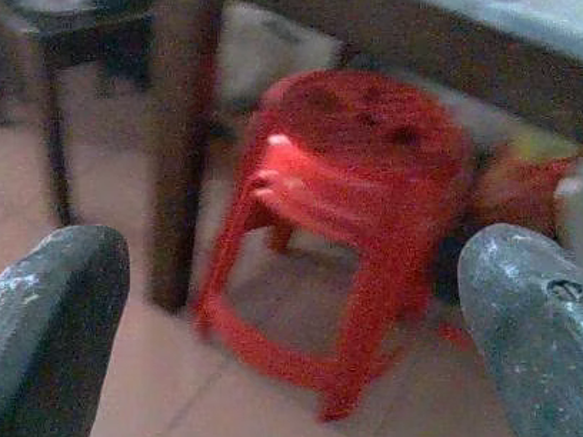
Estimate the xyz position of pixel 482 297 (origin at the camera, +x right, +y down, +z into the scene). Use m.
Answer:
(0.030, 0.013, 0.094)

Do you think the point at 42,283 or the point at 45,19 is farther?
the point at 45,19

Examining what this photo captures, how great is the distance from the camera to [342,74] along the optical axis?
2.832 ft

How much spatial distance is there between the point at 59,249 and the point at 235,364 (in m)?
0.931

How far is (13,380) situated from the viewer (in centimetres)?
5.9

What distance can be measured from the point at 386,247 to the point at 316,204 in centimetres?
10.2

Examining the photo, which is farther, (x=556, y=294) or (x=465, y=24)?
(x=465, y=24)

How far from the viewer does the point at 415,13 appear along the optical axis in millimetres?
494

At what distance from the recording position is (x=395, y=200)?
700mm

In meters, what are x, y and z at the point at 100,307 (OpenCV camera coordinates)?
(-0.028, 0.013, 0.084)

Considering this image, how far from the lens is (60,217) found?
1.113 meters

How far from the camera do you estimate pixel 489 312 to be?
91mm

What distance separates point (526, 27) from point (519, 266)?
41.8cm

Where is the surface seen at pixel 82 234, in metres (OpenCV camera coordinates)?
(-0.032, 0.003, 0.087)

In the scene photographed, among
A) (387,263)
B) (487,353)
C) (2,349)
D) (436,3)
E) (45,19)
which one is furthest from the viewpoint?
(45,19)

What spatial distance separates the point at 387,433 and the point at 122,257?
0.928 metres

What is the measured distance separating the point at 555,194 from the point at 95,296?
1068mm

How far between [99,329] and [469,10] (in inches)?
17.80

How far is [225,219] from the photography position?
2.814ft

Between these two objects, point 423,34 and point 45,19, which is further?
point 45,19

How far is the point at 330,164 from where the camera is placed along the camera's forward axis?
27.77 inches

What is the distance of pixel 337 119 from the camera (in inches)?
31.08

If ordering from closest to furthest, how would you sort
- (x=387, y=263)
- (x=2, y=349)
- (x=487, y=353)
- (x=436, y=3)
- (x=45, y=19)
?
(x=2, y=349) < (x=487, y=353) < (x=436, y=3) < (x=387, y=263) < (x=45, y=19)
